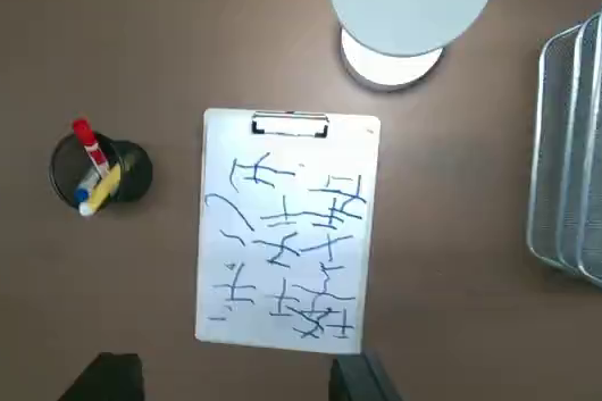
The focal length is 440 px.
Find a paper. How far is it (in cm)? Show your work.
Position in the image: (285, 215)
Opposite edges: (281, 348), (291, 137)
Size in pixels = √((291 - 281)² + (348 - 137)²) = 211 px
Physical size ≈ 27.7 cm
Distance from the camera = focal length · physical size / size in pixels = 440 · 27.7 / 211 = 57.8 cm
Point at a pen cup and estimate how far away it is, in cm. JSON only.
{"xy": [68, 166], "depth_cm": 50.9}
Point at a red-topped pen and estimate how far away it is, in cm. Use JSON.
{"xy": [81, 128], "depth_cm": 46.4}
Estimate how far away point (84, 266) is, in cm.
60.8
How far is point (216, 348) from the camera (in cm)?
60.0
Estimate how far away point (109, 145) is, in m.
0.512
